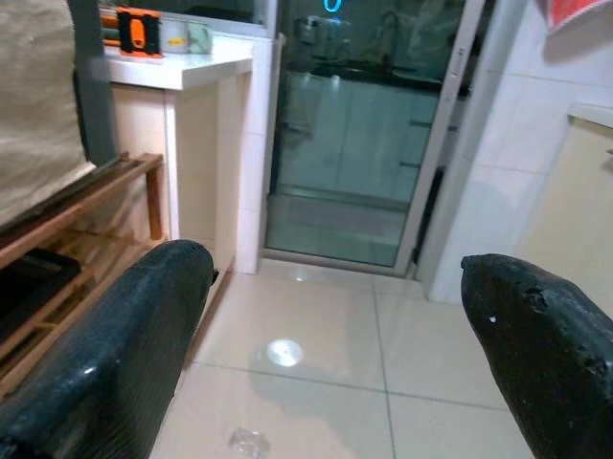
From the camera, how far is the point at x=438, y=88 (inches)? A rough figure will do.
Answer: 47 inches or so.
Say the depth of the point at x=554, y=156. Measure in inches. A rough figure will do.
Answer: Close to 42 inches.
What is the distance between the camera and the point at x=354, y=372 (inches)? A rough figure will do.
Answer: Approximately 41 inches.
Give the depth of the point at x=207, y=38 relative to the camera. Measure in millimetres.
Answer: 1029 millimetres from the camera.
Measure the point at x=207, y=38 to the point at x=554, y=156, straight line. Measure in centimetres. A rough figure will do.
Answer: About 101 centimetres, straight-line.
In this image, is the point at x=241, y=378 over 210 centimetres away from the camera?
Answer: no
